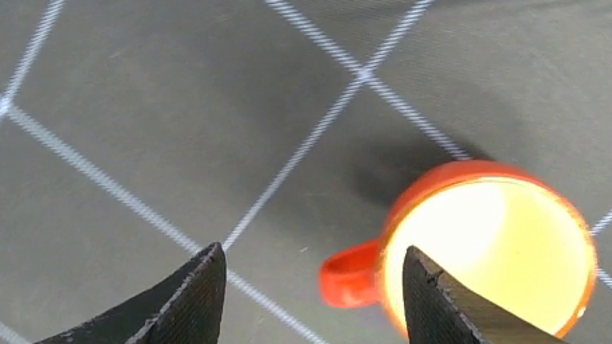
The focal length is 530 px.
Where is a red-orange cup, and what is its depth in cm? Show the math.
Position in the image: (525, 274)
Endpoints: (352, 247), (595, 249)
Apparent span = sqrt((595 - 352)^2 + (249 - 247)^2) = 243 px
Physical span ≈ 7.7 cm
Depth = focal length * physical span / apparent span = 530 * 7.7 / 243 = 16.8 cm
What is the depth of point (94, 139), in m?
0.220
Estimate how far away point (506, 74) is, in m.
0.192
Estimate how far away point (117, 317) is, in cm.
9.3
